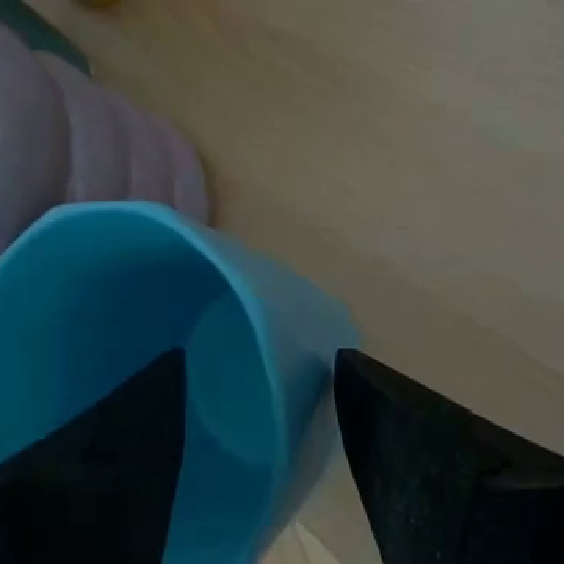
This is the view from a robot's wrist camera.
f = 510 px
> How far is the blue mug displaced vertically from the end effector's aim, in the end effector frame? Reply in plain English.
The gripper's vertical error to the blue mug, expressed in its own frame, is 0.9 centimeters up.
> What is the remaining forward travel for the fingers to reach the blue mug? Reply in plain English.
In the gripper's forward direction, the gap from the tips to the blue mug measures 3.5 centimeters.
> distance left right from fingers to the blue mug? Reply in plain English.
The horizontal offset in the image from the tool tip to the blue mug is 3.8 centimeters left.
